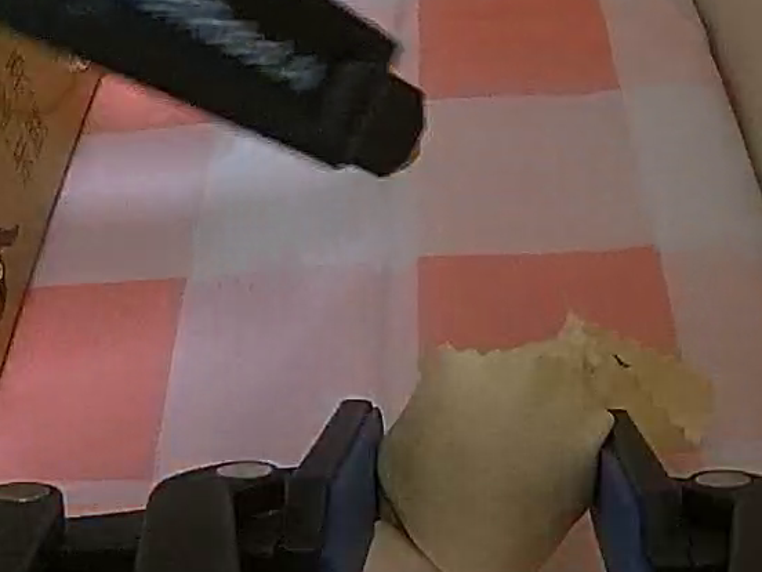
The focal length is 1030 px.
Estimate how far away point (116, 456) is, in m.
0.20
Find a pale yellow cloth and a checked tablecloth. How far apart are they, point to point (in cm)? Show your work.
Pale yellow cloth: at (494, 475), depth ≈ 13.0 cm
Checked tablecloth: at (511, 46), depth ≈ 29.5 cm
Gap in the image plane ≈ 7.9 cm
Depth gap = 29.5 - 13.0 = 16.5 cm
Straight-line distance = sqrt(gap in the image plane^2 + depth gap^2) = sqrt(7.9^2 + 16.5^2) = 18.3 cm
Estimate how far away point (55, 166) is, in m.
0.25
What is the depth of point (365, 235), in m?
0.24
